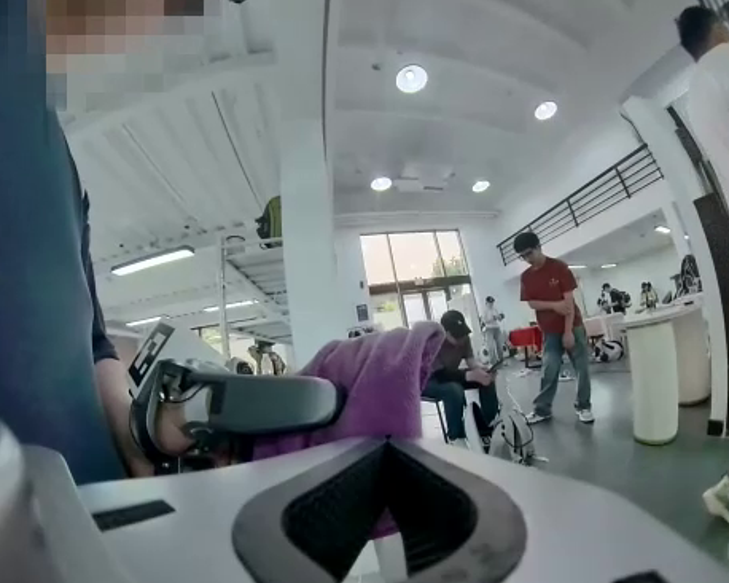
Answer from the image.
Seen from the camera, point 231,314 lies at a depth of 5.2 metres.
The depth of point 478,239 is 7.6 metres.
Judging by eye, point 610,220 is 3.7 metres from the camera.
Point 549,241 is at a depth of 5.6 metres.
The distance between the lens and point 451,406 is 1.5 metres.
A string stretched from point 610,220 to point 328,268 would measure 6.3 metres.
Of the two, point 328,268 and point 591,182, the farther is point 591,182.
